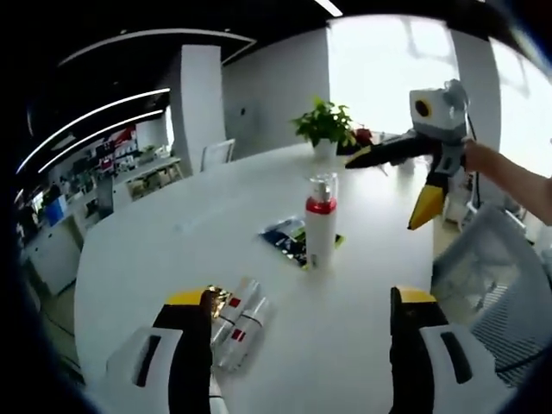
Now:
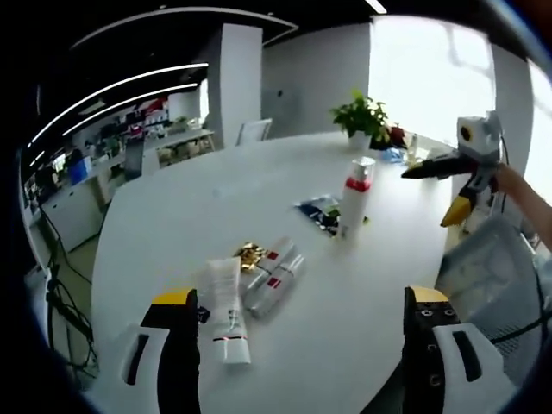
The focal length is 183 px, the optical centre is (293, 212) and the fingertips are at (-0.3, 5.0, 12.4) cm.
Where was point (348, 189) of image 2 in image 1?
[309, 213]
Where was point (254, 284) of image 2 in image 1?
[217, 337]
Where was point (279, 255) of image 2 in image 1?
[242, 301]
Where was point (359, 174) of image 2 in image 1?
[320, 193]
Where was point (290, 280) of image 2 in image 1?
[256, 329]
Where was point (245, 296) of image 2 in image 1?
[214, 348]
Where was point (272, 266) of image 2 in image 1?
[234, 315]
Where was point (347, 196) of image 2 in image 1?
[310, 220]
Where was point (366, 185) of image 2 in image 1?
[330, 205]
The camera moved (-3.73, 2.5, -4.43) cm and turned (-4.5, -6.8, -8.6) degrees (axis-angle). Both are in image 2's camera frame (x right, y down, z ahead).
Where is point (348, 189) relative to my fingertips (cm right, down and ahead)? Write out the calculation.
In image 1: (309, 213)
Lens distortion: too large to triangulate
Depth by eye ≈ 29.1 cm
Right of the camera ≈ 8.9 cm
Down from the camera ≈ -3.8 cm
From the fingertips = (right, down, depth) - fingertips = (8.9, -3.8, 29.1) - (-0.3, 5.0, 12.4) = (9.2, -8.8, 16.7) cm
If I closed now, would that point be between the fingertips? no
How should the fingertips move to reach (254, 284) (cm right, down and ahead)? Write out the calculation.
In image 1: (217, 337)
Lens distortion: too large to triangulate
Depth by eye ≈ 24.3 cm
Right of the camera ≈ -5.7 cm
Down from the camera ≈ 10.2 cm
From the fingertips = (right, down, depth) - fingertips = (-5.7, 10.2, 24.3) - (-0.3, 5.0, 12.4) = (-5.4, 5.2, 11.9) cm
If I closed now, would that point be between the fingertips? no
